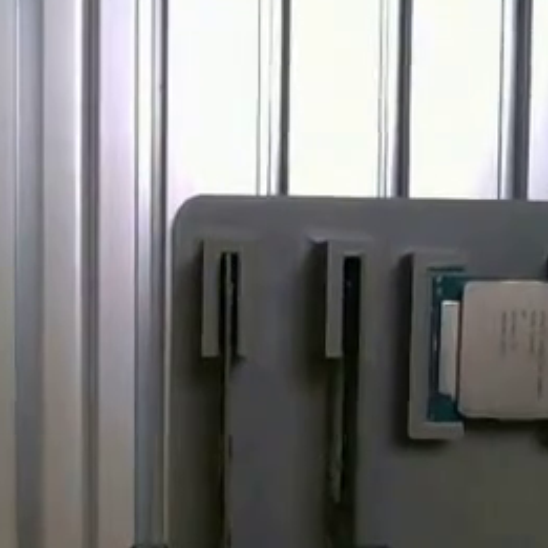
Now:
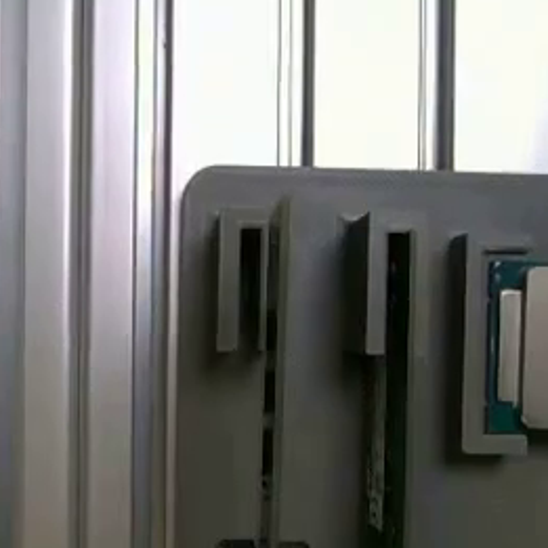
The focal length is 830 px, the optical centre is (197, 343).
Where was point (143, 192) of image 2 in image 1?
[143, 211]
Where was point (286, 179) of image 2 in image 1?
[262, 206]
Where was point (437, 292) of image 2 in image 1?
[391, 301]
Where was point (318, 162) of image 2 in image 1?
[291, 186]
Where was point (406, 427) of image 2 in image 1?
[357, 417]
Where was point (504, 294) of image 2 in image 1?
[445, 305]
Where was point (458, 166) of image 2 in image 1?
[412, 191]
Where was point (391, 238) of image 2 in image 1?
[346, 261]
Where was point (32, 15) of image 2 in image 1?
[46, 63]
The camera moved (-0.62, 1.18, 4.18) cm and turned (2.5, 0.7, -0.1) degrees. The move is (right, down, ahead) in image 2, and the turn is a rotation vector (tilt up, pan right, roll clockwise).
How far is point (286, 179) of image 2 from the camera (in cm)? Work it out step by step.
Match in image 1: (262, 206)
Lens distortion: small
Corrected for the turn = (262, 206) rotated by (-2.5, -0.7, 0.1) degrees = (252, 243)
Disparity in y = 243 - 179 = 64 px
Pixels from centre = 243 - 343 = -100 px
Depth = (focal length · move down - pixels from centre · move ahead) / disparity = (830 · 1.18 - (-100) · 4.18) / 64 = (979.4 - (-418)) / 64 = 1397.4 / 64 = 21.8 cm
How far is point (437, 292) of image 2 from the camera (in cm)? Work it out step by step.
Match in image 1: (391, 301)
Lens distortion: small
Corrected for the turn = (391, 301) rotated by (-2.5, -0.7, 0.1) degrees = (380, 338)
Disparity in x = 380 - 437 = -57 px
Pixels from centre = 380 - 197 = 183 px
Depth = (focal length · move right - pixels from centre · move ahead) / disparity = (830 · (-0.62) - 183 · 4.18) / (-57) = (-514.6 - 764.94) / (-57) = -1279.54 / (-57) = 22.4 cm
